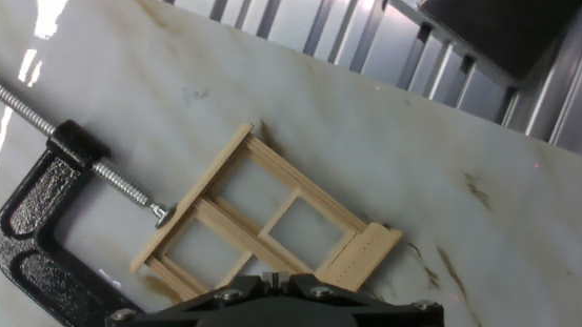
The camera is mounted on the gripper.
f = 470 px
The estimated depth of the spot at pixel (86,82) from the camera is 383 millimeters.
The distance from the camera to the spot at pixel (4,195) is 390 millimeters.
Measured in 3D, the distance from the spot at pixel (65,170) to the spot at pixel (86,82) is 73 millimeters.
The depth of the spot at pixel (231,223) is 373 millimeters.
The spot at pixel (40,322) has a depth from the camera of 396 millimeters.
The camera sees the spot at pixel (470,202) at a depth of 380 millimeters.
